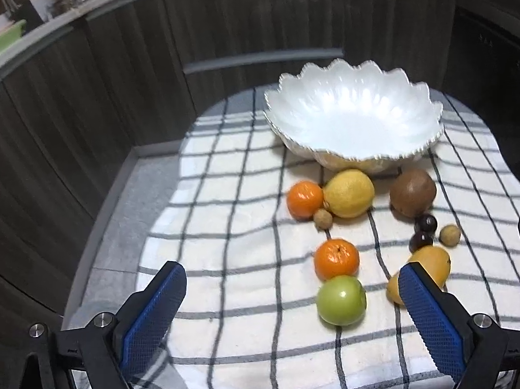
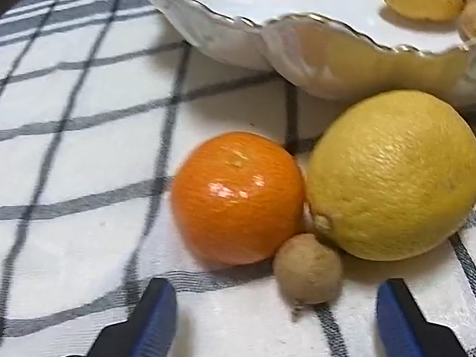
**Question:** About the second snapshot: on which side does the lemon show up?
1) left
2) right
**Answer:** 2

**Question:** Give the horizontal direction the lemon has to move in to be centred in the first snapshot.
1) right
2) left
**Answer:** 2

